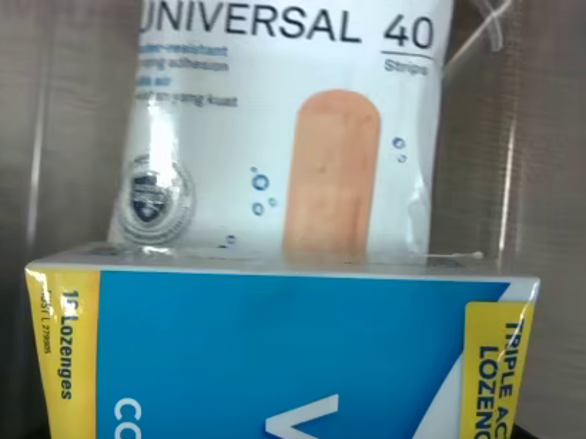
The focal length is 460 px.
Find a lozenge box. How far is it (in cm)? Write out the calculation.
Location: (270, 386)
Edges: (41, 377), (519, 385)
Size in the image = sqrt((519 - 41)^2 + (385 - 377)^2) = 478 px
True size ≈ 7.3 cm
Distance = focal length * true size / size in the image = 460 * 7.3 / 478 = 7.0 cm
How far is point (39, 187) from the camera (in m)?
0.161
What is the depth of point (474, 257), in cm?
15.2
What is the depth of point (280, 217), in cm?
11.1
